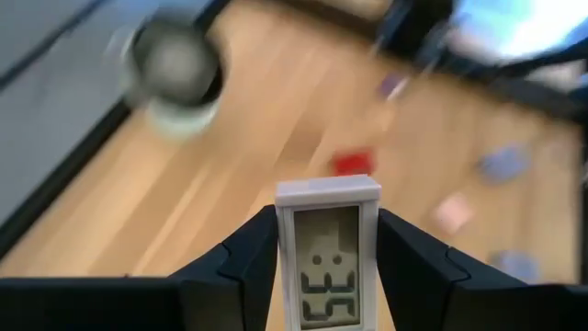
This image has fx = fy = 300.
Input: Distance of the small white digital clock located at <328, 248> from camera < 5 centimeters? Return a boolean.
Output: false
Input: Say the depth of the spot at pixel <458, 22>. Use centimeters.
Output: 62.5
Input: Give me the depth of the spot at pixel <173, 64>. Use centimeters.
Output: 34.2
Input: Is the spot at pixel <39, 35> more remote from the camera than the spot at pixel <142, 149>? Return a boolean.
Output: true
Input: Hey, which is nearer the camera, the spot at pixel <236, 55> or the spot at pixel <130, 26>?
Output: spot at pixel <236, 55>
